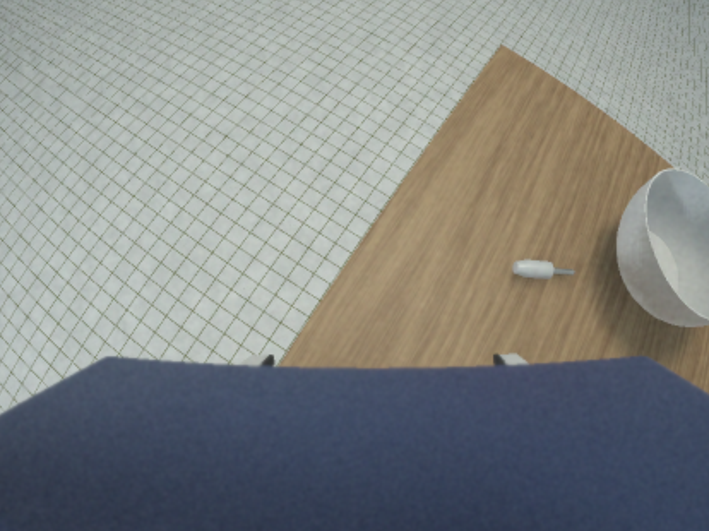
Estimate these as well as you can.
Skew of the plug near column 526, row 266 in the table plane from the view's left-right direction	2 deg
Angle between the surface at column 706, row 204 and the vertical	5 deg
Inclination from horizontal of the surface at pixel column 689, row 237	59 deg
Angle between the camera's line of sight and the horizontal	70 deg
